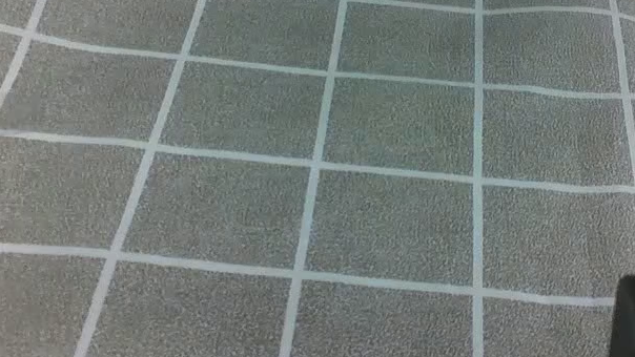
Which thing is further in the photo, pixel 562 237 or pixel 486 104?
pixel 486 104

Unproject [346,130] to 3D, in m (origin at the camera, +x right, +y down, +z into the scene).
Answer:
(0.009, -0.014, 0.286)

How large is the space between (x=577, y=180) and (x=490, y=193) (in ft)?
0.089

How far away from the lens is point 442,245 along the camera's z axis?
0.259m

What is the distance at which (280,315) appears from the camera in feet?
0.799

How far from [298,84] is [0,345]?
0.379 ft

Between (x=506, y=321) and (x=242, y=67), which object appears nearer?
(x=506, y=321)

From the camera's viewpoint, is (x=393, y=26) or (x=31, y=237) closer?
(x=31, y=237)

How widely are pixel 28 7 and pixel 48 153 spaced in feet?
0.206

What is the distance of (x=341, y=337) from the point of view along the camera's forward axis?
0.787ft

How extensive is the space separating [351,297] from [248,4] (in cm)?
12.3

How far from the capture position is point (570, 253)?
25.8 cm

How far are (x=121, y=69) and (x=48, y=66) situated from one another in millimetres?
22

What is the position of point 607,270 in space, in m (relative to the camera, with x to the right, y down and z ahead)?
(0.078, 0.025, 0.254)

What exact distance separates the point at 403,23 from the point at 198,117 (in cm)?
7.9

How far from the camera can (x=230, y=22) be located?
318 mm

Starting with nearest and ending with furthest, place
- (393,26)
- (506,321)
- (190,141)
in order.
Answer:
(506,321) < (190,141) < (393,26)

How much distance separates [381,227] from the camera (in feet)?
0.862

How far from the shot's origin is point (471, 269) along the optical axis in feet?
0.833

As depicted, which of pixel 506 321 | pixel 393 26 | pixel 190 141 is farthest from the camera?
pixel 393 26

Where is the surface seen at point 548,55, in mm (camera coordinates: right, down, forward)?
(77, -41, 310)

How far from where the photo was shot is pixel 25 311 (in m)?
0.243

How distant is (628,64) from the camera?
0.308 metres
